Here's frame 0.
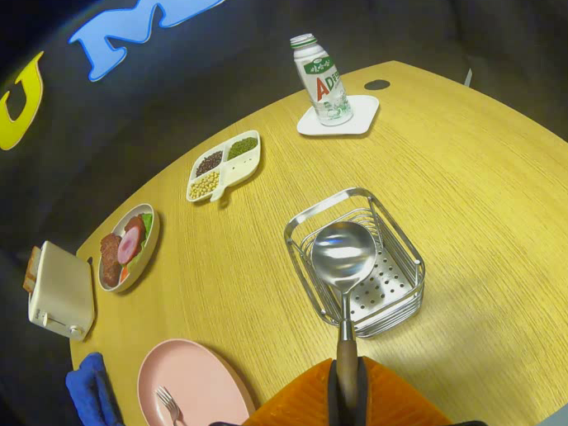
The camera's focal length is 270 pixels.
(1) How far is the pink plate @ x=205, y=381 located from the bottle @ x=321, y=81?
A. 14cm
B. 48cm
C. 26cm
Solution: B
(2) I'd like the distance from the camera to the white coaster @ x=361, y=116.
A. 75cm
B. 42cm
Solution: B
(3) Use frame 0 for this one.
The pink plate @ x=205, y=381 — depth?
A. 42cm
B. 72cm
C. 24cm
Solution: C
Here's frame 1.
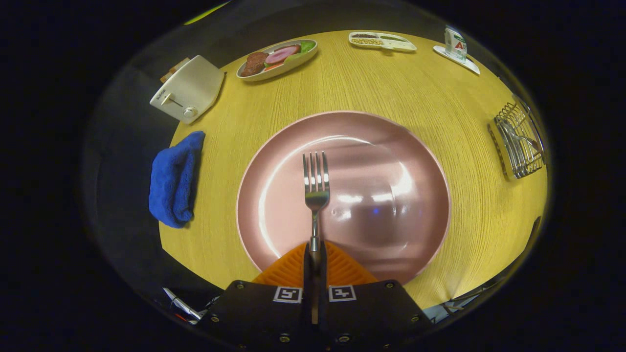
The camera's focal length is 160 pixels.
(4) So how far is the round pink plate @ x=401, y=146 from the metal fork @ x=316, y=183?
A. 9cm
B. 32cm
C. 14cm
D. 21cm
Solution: A
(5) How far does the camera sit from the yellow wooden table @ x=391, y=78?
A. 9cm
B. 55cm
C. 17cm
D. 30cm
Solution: C
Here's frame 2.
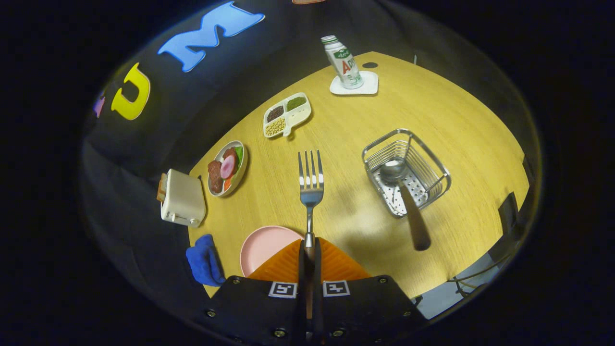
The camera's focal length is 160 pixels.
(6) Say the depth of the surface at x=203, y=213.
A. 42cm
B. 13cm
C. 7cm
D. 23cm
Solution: A
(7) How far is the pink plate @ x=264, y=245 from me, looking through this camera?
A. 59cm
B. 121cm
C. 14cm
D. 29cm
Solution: D
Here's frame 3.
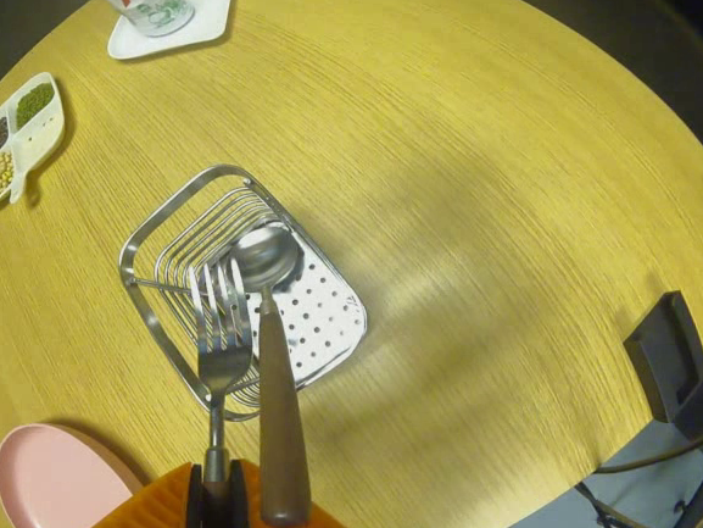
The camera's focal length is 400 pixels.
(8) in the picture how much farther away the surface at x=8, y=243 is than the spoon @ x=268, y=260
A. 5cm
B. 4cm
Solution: A
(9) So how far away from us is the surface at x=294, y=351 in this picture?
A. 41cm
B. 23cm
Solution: B
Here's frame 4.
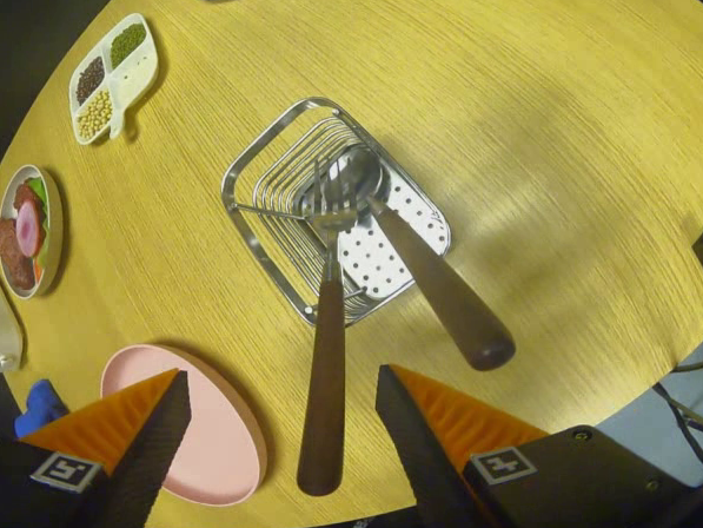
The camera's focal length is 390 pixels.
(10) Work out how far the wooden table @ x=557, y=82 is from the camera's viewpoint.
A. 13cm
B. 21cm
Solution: B
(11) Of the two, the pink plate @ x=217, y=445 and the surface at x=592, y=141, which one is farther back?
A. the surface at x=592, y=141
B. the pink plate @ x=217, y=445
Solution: B
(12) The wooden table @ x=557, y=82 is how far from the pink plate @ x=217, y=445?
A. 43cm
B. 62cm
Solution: A
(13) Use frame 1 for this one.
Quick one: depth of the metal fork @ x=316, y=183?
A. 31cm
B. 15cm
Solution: B
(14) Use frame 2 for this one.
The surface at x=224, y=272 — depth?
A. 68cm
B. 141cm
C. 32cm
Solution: C
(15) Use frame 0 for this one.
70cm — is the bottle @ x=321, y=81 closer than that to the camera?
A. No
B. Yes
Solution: B
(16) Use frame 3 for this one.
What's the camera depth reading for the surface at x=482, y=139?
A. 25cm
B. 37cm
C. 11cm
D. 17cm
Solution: A
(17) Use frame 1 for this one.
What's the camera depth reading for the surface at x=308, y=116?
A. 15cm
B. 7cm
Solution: A
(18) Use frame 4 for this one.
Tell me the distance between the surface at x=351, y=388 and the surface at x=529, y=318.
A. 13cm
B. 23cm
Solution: A
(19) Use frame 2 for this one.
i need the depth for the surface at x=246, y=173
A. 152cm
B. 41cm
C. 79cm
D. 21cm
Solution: B
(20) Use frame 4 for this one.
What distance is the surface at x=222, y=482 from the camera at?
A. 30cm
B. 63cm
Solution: A
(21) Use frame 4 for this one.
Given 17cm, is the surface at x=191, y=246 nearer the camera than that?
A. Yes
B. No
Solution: B
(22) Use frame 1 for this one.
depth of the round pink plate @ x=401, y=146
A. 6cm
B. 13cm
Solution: B
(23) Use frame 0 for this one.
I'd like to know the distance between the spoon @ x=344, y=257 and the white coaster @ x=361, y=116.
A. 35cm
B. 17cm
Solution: A
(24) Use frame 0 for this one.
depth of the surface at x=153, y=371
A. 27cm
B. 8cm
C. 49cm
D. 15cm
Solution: A
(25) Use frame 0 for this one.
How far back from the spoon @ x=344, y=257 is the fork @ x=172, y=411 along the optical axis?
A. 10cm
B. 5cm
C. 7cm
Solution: C
